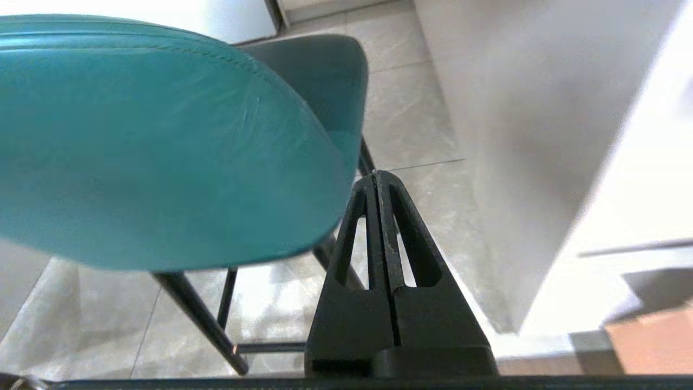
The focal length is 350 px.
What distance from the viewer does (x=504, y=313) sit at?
0.803m

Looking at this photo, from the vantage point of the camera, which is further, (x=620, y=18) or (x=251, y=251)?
(x=251, y=251)

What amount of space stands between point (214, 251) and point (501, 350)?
2.225 ft

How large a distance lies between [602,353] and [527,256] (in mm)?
400

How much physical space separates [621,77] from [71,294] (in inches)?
56.67

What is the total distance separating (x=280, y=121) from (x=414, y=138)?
3.304ft

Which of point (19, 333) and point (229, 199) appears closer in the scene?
point (229, 199)

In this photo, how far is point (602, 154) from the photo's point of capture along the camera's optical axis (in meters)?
0.280

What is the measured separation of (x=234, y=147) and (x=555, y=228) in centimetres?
35.9

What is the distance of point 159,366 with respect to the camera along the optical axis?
0.901 meters

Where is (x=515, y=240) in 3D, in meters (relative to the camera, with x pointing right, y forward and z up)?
(0.273, 0.571, -0.068)

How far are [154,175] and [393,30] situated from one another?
5.394 feet

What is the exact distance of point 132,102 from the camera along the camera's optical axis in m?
0.198

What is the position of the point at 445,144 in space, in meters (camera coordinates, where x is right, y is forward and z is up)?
(0.325, 1.165, 0.179)

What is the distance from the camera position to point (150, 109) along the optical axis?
20.3 centimetres

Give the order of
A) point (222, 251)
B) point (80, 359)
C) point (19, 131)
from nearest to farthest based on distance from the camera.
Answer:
point (19, 131), point (222, 251), point (80, 359)

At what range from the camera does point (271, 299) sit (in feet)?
3.124

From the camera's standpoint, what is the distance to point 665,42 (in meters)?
0.202

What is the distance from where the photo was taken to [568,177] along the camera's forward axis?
1.134ft

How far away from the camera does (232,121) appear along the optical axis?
0.763ft

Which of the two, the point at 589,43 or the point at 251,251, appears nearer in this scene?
the point at 589,43

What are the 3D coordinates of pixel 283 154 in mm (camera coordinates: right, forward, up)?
(-51, 276, 35)

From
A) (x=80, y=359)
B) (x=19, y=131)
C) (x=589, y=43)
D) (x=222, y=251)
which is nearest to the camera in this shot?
(x=19, y=131)
